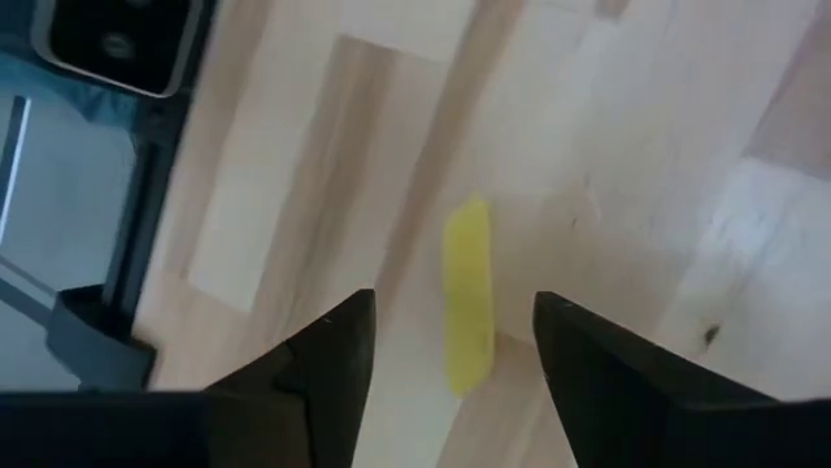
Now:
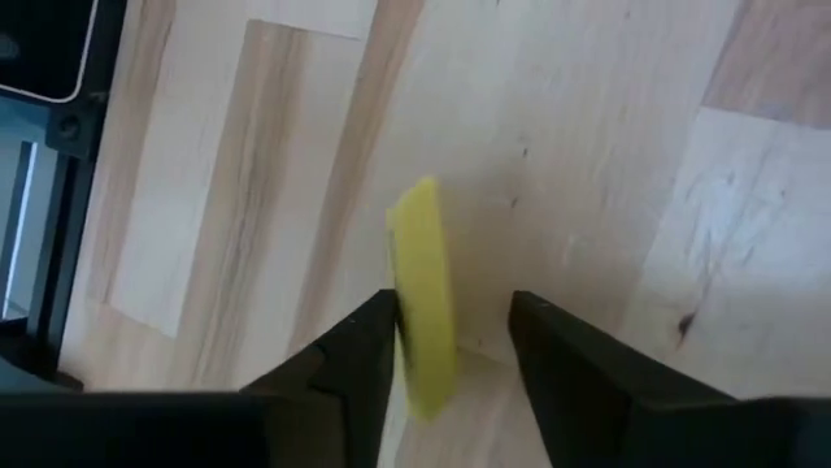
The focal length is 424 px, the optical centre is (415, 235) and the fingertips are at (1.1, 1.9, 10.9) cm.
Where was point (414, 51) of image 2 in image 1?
[494, 81]
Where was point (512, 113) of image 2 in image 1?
[575, 148]
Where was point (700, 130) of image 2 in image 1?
[738, 177]
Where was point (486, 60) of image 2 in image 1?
[558, 98]
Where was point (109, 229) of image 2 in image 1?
[189, 211]
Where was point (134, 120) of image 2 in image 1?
[220, 116]
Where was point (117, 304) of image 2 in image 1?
[193, 280]
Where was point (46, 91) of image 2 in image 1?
[144, 86]
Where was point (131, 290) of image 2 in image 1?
[208, 267]
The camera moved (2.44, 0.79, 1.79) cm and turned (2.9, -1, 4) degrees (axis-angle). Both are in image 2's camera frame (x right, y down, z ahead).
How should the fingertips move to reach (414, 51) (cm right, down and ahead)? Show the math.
In image 1: (494, 81)
Lens distortion: small
With the camera's turn undone = (494, 81) rotated by (-2.9, 1, -4) degrees = (490, 99)
Disparity in x = 490 − 414 = 76 px
Pixels from centre = 490 − 415 = 75 px
Depth = (focal length × move right − pixels from centre × move ahead) / disparity = (424 × 2.44 − 75 × 1.79) / 76 = (1034.56 − 134.25) / 76 = 900.31 / 76 = 11.8 cm
Right of the camera = (x − centre x) × depth / focal length = (414 − 415) × 11.8 / 424 = 0.0 cm
Down from the camera = (y − centre y) × depth / focal length = (51 − 235) × 11.8 / 424 = -5.1 cm
Offset = (right, down, depth) − fingertips = (0.0, -5.1, 11.8) − (1.1, 1.9, 10.9) = (-1.1, -7.0, 0.9) cm
Between the fingers? no
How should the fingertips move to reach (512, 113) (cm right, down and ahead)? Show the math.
In image 1: (575, 148)
Lens distortion: small
With the camera's turn undone = (575, 148) rotated by (-2.9, 1, -4) degrees = (576, 159)
Disparity in x = 576 − 512 = 64 px
Pixels from centre = 576 − 415 = 161 px
Depth = (focal length × move right − pixels from centre × move ahead) / disparity = (424 × 2.44 − 161 × 1.79) / 64 = (1034.56 − 288.19) / 64 = 746.37 / 64 = 11.7 cm
Right of the camera = (x − centre x) × depth / focal length = (512 − 415) × 11.7 / 424 = 2.7 cm
Down from the camera = (y − centre y) × depth / focal length = (113 − 235) × 11.7 / 424 = -3.4 cm
Offset = (right, down, depth) − fingertips = (2.7, -3.4, 11.7) − (1.1, 1.9, 10.9) = (1.6, -5.3, 0.8) cm
Between the fingers? no
